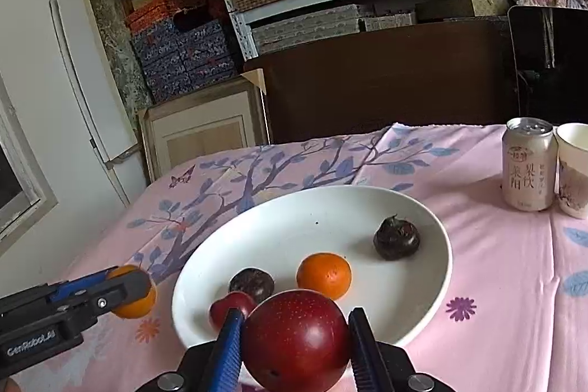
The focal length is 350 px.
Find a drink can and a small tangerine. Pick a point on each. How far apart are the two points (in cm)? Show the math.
Drink can: pixel (528, 163), depth ≈ 28.7 cm
Small tangerine: pixel (323, 276), depth ≈ 27.7 cm
Offset across the image ≈ 23.5 cm
Depth offset = 28.7 − 27.7 = 1.0 cm
Straight-line distance = √(offset across the image² + depth offset²) = √(23.5² + 1.0²) = 23.5 cm
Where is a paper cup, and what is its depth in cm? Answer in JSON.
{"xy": [585, 168], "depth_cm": 24.2}
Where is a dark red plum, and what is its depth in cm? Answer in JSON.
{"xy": [297, 343], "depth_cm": 10.7}
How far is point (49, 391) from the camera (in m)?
0.281
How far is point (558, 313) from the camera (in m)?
0.209
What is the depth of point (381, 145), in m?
0.519
